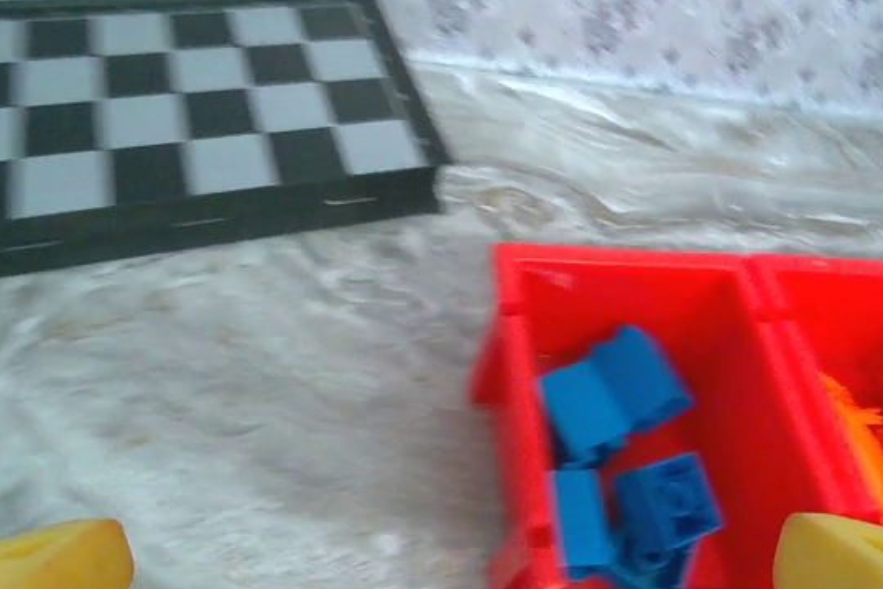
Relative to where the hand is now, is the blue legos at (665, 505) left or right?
right
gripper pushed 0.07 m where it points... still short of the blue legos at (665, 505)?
yes
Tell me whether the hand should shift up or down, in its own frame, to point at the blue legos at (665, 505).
down
